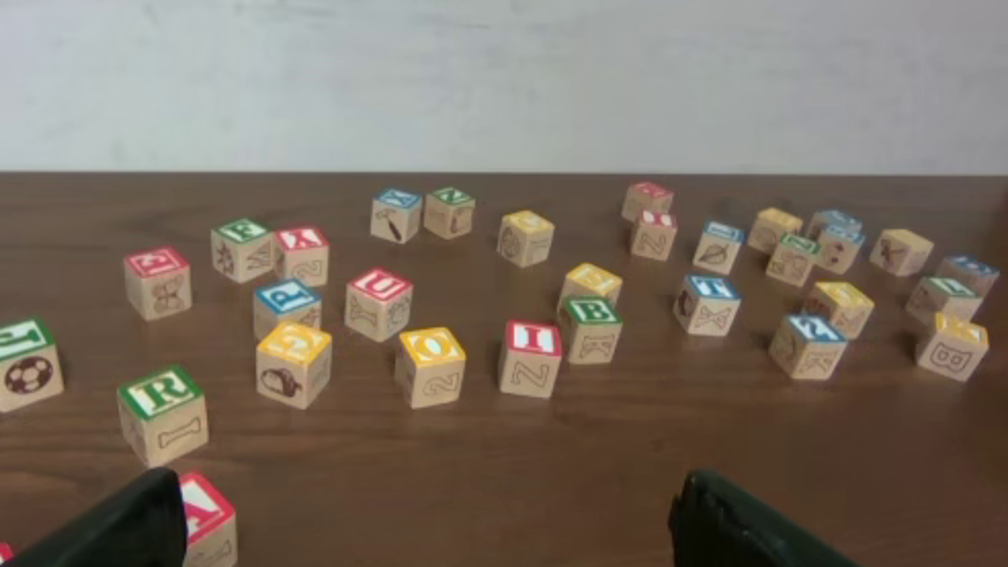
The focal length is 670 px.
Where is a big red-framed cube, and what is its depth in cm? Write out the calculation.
Location: (382, 291)
Edges: (346, 288), (409, 319)
Span in the image = sqrt((409 - 346)^2 + (319 - 288)^2) = 70 px
Actual span: about 4.4 cm
Distance from the camera = focal length * actual span / span in the image = 670 * 4.4 / 70 = 42.1 cm
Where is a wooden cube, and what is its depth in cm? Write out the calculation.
Location: (17, 353)
Edges: (9, 325), (31, 402)
Span in the image = sqrt((31 - 9)^2 + (402 - 325)^2) = 80 px
Actual span: about 4.0 cm
Distance from the camera = focal length * actual span / span in the image = 670 * 4.0 / 80 = 33.5 cm
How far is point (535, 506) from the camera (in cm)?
31.4
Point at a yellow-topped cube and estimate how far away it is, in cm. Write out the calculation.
Location: (431, 355)
Edges: (431, 328), (431, 404)
Span in the image = 404 - 328 = 76 px
Actual span: about 4.1 cm
Distance from the camera = focal length * actual span / span in the image = 670 * 4.1 / 76 = 36.1 cm
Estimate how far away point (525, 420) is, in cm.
36.3
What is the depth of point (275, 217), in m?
0.534
